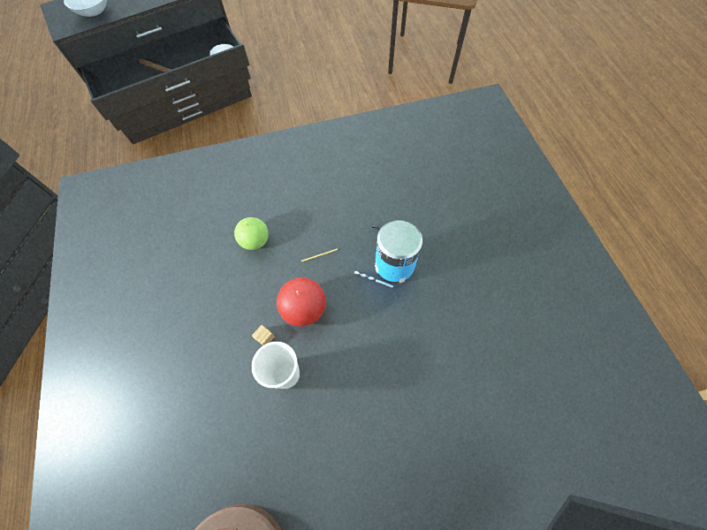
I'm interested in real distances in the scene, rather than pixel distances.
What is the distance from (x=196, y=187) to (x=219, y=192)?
0.174 ft

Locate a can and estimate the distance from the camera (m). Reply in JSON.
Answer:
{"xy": [398, 251], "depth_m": 0.594}

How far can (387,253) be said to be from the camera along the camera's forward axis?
0.595 meters

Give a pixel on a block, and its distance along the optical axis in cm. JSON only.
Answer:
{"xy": [262, 336], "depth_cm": 62.6}

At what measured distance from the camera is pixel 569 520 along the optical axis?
0.427m

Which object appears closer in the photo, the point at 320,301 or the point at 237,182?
the point at 320,301

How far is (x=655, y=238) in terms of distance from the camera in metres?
1.784

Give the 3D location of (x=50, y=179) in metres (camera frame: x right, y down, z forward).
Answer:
(-1.646, -0.464, 2.008)

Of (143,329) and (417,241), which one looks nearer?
(417,241)

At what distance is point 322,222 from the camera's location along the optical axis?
75.0 centimetres

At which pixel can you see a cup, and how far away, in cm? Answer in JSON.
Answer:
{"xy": [276, 366], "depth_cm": 62.0}

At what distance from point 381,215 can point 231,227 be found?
30.6 cm

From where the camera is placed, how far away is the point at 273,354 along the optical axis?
58.4cm

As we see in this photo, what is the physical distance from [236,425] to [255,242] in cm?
31.3

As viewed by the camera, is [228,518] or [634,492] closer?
[228,518]

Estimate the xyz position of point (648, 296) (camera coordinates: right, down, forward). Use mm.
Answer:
(1325, 141, 1660)

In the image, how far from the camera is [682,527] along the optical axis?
30.1 cm

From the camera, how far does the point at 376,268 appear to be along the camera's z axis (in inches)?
27.30

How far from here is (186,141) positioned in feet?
6.915

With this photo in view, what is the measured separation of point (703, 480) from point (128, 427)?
0.880 m
